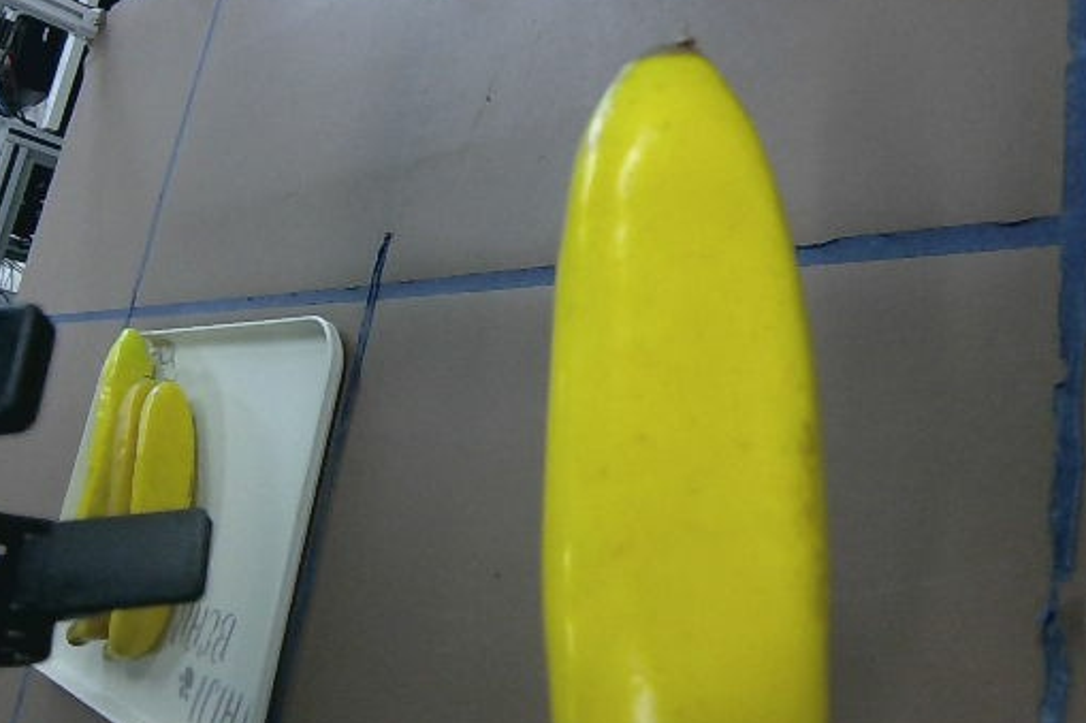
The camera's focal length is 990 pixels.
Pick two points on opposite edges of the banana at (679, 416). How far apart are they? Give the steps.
Physical size ~ 3.7 cm
Edge pixels: (549, 416), (816, 416)
Size in the image = 816 - 549 = 267 px
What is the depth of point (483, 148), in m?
0.551
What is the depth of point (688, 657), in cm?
11.9
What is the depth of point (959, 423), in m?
0.312
